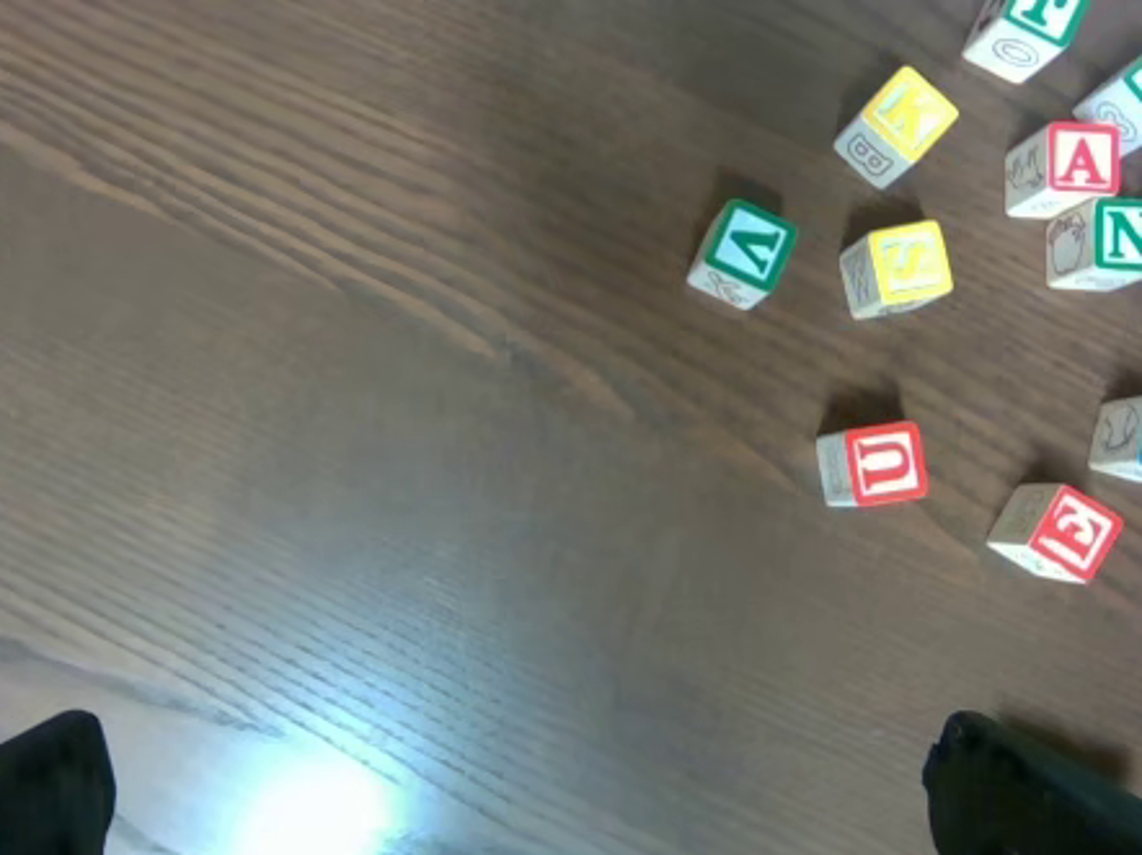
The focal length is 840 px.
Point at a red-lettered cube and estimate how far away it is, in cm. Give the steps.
Pixel: (872, 461)
Opposite edges: (867, 430), (879, 504)
Apparent span = sqrt((879 - 867)**2 + (504 - 430)**2) = 75 px
Actual span ~ 3.0 cm
Depth = focal length * actual span / apparent span = 840 * 3.0 / 75 = 33.6 cm
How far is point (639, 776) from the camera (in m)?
0.353
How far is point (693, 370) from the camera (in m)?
0.361
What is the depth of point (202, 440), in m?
0.356
